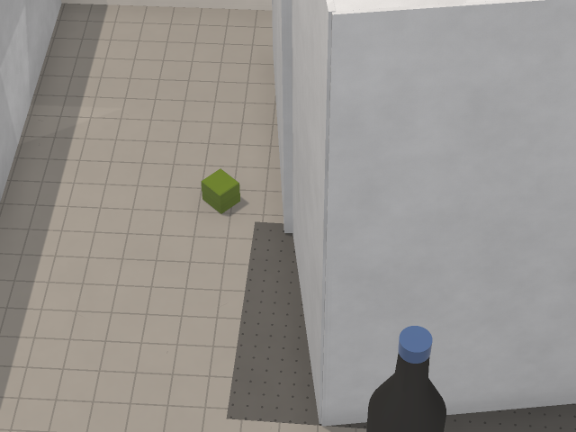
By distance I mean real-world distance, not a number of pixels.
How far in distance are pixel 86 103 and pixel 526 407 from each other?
77.4 cm

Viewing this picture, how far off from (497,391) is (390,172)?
395 mm

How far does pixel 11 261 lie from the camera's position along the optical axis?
1546 millimetres

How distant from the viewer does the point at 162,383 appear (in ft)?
4.646

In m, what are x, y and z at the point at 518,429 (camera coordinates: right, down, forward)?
(0.263, 0.243, 1.370)

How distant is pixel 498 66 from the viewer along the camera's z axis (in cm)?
99.8

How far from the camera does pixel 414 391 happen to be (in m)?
1.118

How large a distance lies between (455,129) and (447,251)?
16.4 cm

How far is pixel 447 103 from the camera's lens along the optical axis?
1023 mm

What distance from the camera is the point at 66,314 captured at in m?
1.487

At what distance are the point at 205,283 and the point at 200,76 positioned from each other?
1.311 feet

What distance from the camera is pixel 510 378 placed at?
1.341 meters

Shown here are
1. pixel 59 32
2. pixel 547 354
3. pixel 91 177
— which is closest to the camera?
pixel 547 354

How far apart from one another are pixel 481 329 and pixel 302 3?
0.392 m

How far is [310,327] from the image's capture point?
138.6cm

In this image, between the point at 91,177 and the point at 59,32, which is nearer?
the point at 91,177

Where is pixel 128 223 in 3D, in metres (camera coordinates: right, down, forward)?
(-0.211, 0.010, 1.589)

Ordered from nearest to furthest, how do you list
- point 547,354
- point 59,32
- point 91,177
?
point 547,354 < point 91,177 < point 59,32

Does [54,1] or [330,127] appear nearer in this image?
[330,127]

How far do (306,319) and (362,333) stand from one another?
0.204m

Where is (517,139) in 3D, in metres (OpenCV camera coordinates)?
(0.202, -0.068, 1.063)

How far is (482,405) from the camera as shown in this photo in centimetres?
137.6

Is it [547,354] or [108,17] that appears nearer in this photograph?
[547,354]
